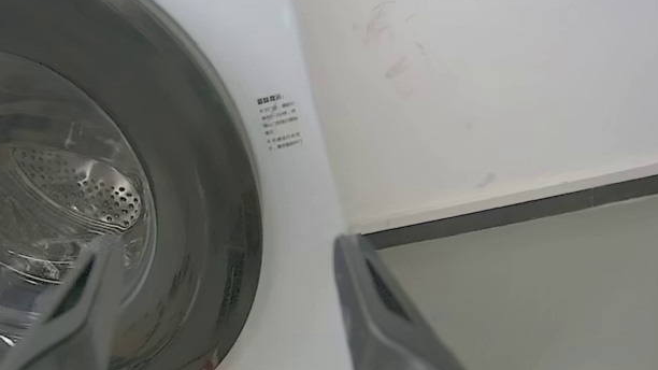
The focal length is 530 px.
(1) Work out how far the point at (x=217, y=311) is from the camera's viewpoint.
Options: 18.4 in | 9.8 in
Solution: 18.4 in
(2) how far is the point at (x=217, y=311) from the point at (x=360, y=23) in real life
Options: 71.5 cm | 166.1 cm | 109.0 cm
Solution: 71.5 cm
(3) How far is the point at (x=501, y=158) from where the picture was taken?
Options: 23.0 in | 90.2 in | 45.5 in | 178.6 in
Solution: 45.5 in
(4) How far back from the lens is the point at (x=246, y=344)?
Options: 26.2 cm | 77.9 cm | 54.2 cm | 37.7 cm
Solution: 54.2 cm
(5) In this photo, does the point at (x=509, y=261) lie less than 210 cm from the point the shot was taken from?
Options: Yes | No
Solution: Yes
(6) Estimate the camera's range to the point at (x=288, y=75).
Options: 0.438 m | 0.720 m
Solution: 0.438 m
